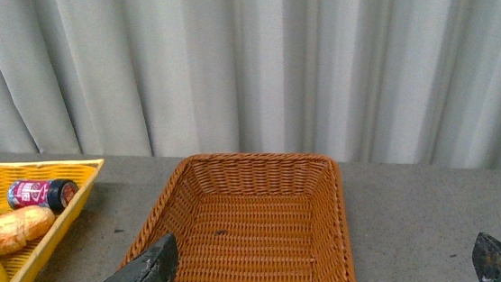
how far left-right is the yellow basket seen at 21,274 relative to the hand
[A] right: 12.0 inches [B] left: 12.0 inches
[B]

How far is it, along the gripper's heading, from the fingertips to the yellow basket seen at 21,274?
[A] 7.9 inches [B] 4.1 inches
[A]

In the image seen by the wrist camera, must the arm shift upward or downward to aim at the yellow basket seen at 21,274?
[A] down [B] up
[A]

